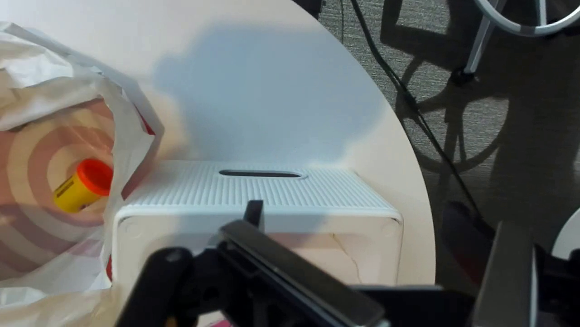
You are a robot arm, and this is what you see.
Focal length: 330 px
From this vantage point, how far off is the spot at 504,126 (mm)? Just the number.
1388
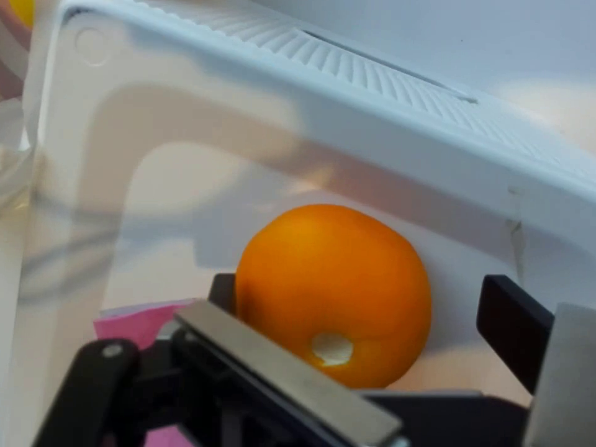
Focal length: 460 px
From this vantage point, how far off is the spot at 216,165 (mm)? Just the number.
188
